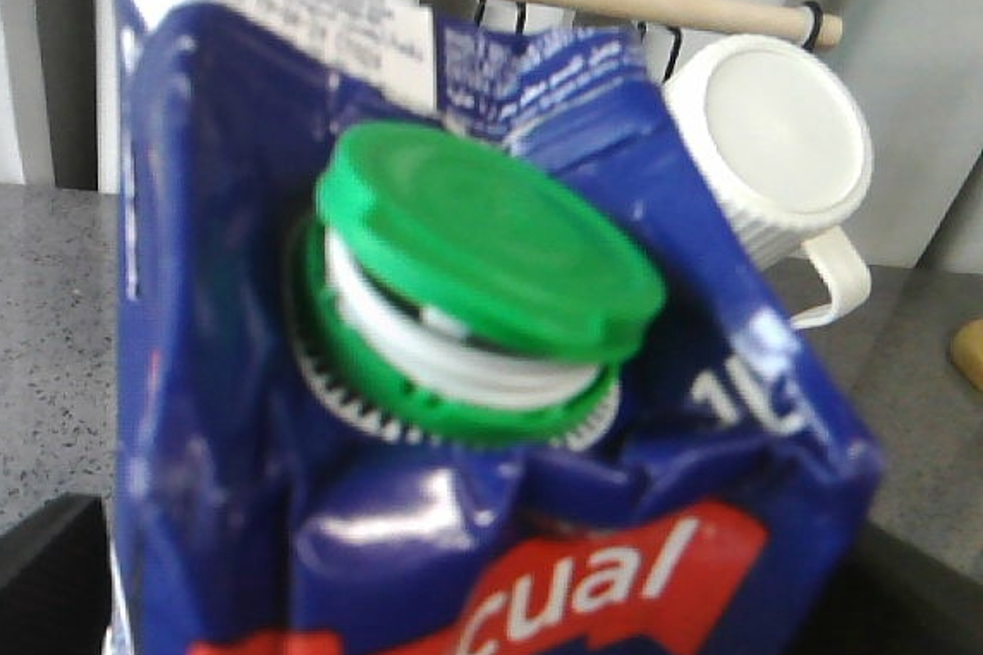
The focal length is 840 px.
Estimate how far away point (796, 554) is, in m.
0.07
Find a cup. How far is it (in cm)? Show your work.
Pixel: (774, 131)
Edge pixels: (722, 41), (868, 292)
Size in pixels = √((868 - 722)² + (292 - 41)²) = 290 px
True size ≈ 9.9 cm
Depth = focal length × true size / size in pixels = 840 × 9.9 / 290 = 28.7 cm
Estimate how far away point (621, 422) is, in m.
0.07
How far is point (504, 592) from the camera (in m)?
0.06
